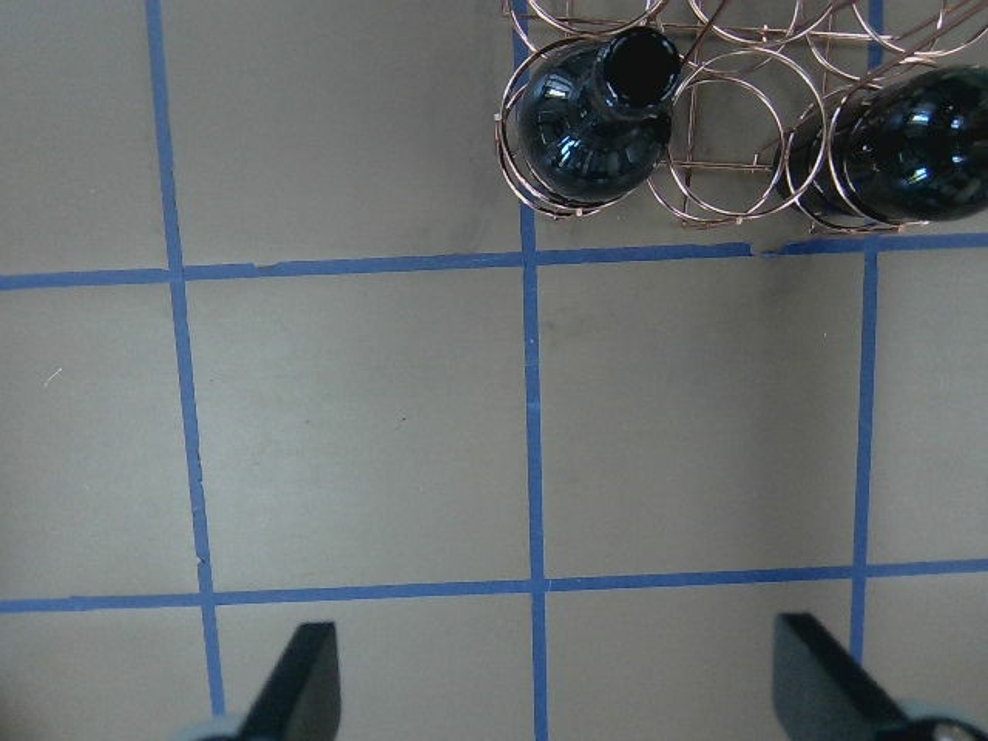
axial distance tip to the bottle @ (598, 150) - 16.1 cm
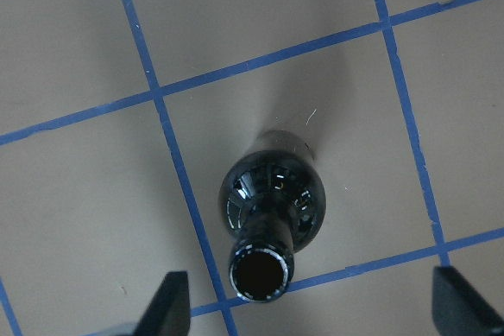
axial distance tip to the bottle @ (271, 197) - 8.1 cm
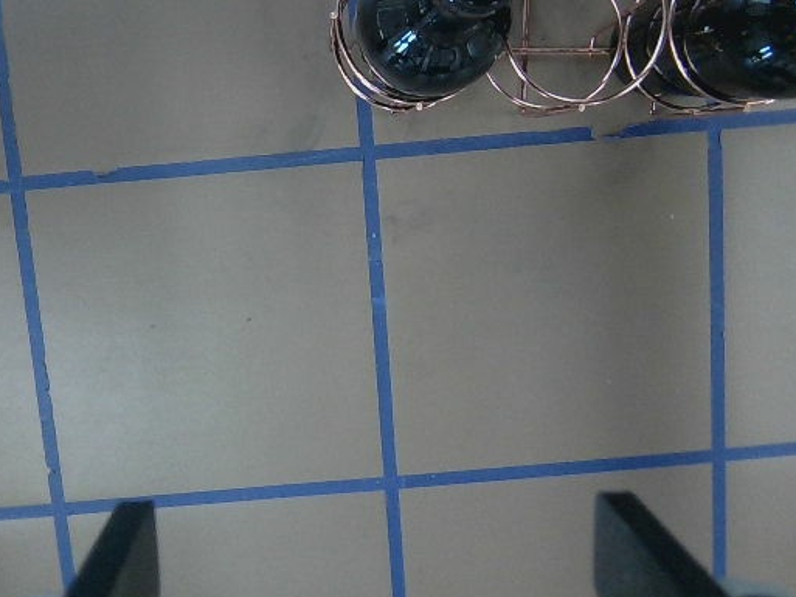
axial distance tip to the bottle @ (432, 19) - 14.6 cm
